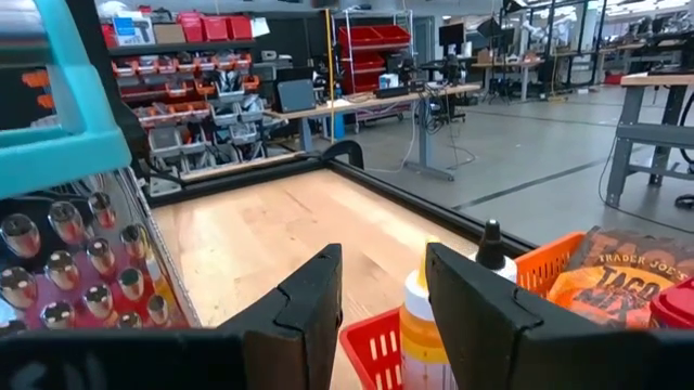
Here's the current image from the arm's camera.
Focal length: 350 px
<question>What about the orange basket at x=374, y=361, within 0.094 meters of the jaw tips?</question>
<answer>no</answer>
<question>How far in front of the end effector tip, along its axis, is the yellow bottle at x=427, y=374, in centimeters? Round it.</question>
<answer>4</answer>
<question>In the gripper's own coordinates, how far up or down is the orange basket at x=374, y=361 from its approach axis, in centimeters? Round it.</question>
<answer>down: 11</answer>
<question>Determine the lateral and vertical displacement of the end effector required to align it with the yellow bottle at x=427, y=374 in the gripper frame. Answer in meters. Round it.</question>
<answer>right: 0.03, down: 0.09</answer>
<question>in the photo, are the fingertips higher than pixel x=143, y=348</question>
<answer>yes</answer>
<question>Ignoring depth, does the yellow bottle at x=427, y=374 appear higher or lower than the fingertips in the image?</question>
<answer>lower</answer>
